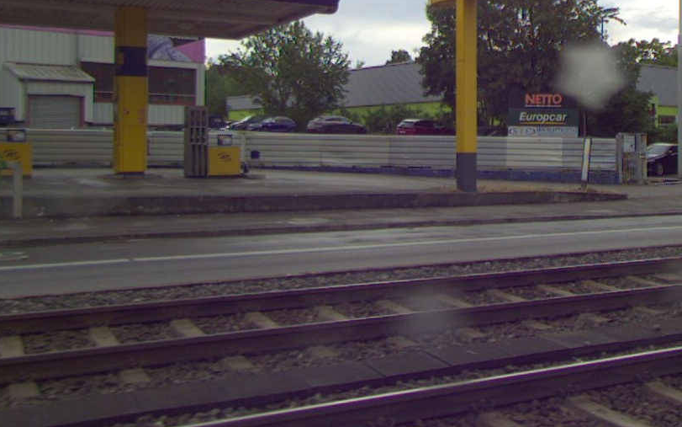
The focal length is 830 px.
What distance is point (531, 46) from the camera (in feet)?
158

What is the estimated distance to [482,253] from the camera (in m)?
12.2

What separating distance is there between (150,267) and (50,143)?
19.1 m

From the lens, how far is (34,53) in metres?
42.8

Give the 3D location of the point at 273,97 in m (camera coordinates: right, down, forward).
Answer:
(-5.80, -9.85, 73.43)

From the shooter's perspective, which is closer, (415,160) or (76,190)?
(76,190)

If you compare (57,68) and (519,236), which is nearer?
(519,236)

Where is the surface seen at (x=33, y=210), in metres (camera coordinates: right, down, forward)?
(-5.87, -0.09, 16.91)

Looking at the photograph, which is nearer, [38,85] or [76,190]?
[76,190]

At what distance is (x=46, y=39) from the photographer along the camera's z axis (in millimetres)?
43099

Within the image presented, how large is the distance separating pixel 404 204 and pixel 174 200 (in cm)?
549

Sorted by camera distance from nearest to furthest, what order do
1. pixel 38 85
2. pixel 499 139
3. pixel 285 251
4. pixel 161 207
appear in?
pixel 285 251 → pixel 161 207 → pixel 499 139 → pixel 38 85

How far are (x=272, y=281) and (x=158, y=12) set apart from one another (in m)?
16.3

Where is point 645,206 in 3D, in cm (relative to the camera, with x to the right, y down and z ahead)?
(787, -13, 2074)

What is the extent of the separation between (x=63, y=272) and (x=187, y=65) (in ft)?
123

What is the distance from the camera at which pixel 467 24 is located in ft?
69.2

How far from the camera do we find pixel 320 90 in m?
69.7

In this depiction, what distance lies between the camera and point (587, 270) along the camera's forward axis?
31.3 ft

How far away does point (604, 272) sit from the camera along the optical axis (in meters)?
9.57

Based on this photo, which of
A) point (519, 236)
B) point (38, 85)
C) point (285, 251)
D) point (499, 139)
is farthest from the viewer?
point (38, 85)

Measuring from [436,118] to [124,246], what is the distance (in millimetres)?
43613

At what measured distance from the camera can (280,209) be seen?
61.8 ft

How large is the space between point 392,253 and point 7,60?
114 ft
